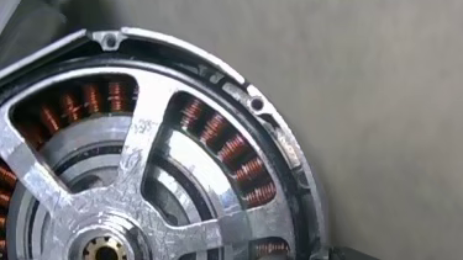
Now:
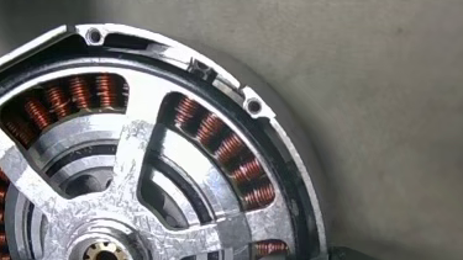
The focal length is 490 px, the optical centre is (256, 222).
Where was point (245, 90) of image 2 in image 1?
moved
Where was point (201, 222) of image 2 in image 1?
moved
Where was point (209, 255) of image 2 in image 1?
moved
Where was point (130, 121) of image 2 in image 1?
moved
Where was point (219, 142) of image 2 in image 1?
moved
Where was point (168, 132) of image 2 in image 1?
moved
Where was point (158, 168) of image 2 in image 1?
moved
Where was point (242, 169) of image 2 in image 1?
moved
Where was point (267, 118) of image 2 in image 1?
moved
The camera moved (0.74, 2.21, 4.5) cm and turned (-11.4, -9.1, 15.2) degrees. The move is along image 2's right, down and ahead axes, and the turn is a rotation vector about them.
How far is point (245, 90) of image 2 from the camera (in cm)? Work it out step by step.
Match in image 1: it moved, so can't triangulate
Depth ≈ 8.8 cm
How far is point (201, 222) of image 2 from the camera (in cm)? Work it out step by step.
Match in image 1: it moved, so can't triangulate
Depth ≈ 9.6 cm
